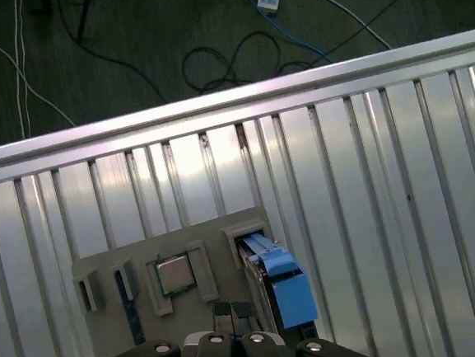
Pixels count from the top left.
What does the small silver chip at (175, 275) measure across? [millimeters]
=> That'd be about 33 millimeters.
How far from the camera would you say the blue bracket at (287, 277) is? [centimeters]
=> I'd estimate 18.5 centimeters.
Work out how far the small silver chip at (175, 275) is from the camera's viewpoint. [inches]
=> Looks like 12.7 inches.
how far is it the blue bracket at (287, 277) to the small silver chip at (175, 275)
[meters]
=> Straight line: 0.162 meters.
